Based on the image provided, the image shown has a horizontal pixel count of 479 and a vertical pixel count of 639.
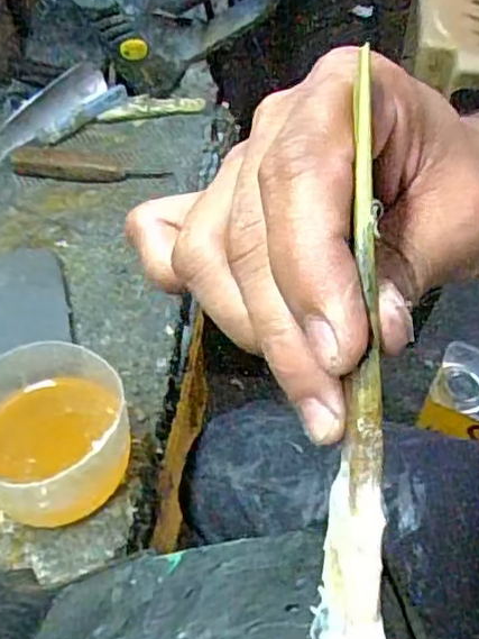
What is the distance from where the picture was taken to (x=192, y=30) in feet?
2.245

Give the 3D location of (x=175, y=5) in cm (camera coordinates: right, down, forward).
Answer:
(-6.5, -31.7, 65.7)

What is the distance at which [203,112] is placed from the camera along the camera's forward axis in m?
0.661

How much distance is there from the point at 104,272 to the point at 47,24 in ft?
0.967

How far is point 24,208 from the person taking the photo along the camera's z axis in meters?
0.601

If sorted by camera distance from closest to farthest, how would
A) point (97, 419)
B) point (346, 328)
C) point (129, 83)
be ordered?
point (346, 328) < point (97, 419) < point (129, 83)

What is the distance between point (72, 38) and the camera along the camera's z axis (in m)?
0.668

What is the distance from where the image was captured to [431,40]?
1.028 meters

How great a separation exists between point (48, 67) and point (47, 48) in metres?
0.024

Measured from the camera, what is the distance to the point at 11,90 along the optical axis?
72.1 cm

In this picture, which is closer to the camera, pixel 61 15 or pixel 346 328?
pixel 346 328

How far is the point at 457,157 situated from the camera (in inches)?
7.21

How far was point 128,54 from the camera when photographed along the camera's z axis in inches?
26.45

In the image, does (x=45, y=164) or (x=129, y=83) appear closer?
(x=45, y=164)

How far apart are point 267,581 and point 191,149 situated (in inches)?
20.01

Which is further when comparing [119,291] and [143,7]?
[143,7]

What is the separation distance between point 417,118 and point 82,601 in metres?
0.181

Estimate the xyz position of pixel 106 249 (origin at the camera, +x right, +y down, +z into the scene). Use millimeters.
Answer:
(-111, -59, 570)

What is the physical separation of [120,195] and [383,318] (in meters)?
0.490

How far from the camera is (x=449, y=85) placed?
3.383ft

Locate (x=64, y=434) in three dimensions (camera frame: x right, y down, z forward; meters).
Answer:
(-0.108, 0.070, 0.439)

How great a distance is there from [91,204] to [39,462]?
0.830 ft

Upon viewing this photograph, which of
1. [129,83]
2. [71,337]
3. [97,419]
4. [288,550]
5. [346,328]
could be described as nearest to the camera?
[346,328]
